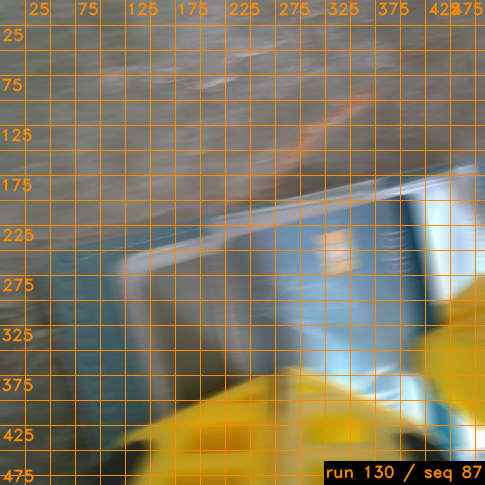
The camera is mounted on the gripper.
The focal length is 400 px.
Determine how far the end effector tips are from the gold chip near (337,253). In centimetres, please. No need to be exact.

The gold chip near (337,253) is 4 cm away.

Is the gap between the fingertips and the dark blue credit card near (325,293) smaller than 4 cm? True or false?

true

